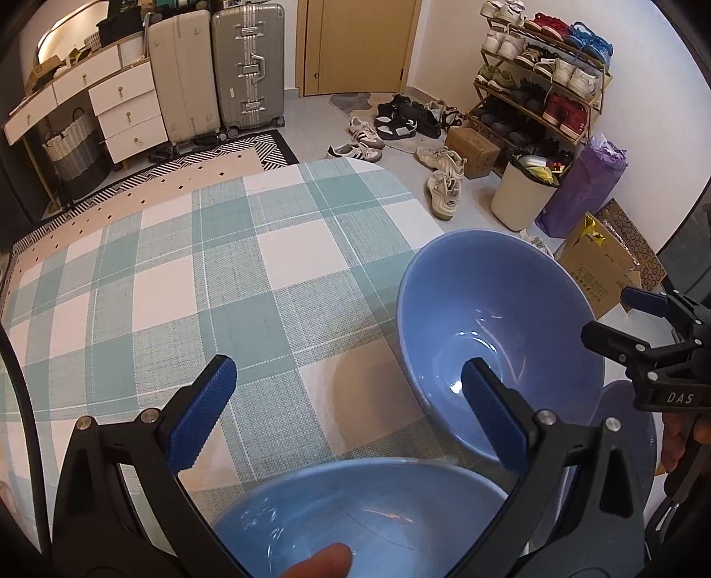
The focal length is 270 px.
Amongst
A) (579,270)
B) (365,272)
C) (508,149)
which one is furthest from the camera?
(508,149)

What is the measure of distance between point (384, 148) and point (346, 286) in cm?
150.9

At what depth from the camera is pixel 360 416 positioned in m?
0.206

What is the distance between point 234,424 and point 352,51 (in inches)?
113.88

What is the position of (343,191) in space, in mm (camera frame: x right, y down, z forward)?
(-7, -125, 380)

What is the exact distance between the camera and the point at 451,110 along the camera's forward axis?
189.3cm

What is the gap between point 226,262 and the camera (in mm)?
291

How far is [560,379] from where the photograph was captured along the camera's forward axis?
18.0 centimetres

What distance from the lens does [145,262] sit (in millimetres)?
282

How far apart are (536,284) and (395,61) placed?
302.5cm

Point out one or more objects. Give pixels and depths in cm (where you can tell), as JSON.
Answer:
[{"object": "checked tablecloth", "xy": [221, 266], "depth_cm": 28.7}, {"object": "large blue bowl", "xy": [497, 329], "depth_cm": 24.8}, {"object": "blue plate", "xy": [630, 427]}]

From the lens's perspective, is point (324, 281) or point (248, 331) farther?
point (324, 281)

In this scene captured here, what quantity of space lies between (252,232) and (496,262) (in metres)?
0.279

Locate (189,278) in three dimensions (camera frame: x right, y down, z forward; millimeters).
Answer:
(-183, 0, 274)

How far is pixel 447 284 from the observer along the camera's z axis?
0.234 m

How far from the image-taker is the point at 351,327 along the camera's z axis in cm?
25.5

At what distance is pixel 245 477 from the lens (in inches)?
6.44

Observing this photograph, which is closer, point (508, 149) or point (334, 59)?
point (508, 149)
